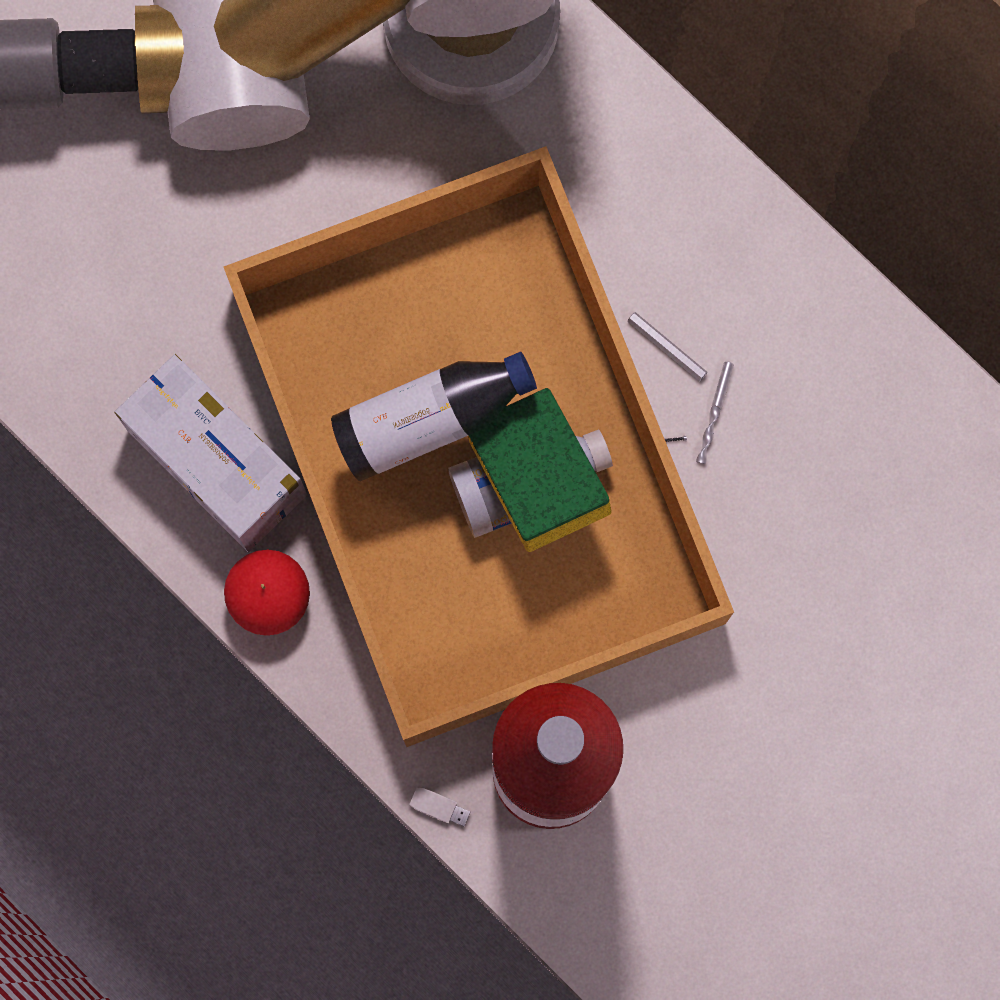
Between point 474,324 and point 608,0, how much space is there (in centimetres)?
62.5

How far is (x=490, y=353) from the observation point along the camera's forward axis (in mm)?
2081

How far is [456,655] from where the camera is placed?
80.42 inches

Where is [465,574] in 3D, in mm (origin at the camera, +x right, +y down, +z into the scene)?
(-26, 57, 2053)

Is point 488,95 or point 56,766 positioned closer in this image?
point 488,95

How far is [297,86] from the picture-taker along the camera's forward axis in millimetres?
2028

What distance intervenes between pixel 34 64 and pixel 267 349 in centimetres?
27.7

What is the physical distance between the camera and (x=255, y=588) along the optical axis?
199.4 centimetres

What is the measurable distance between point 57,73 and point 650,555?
0.576m

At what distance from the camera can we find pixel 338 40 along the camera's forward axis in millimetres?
1964

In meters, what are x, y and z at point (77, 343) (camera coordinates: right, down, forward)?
(-0.327, -0.121, 2.084)

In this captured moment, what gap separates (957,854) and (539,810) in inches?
15.55

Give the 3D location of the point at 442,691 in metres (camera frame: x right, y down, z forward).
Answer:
(-0.044, 0.145, 2.038)

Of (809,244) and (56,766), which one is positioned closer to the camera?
(809,244)

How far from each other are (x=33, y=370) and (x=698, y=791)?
1.983 ft

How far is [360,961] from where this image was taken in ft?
8.740

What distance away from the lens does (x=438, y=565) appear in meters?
2.054

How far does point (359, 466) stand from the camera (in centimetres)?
197.4

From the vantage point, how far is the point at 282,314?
2.085 meters

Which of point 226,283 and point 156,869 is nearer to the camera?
point 226,283

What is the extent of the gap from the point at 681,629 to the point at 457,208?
37.5 centimetres
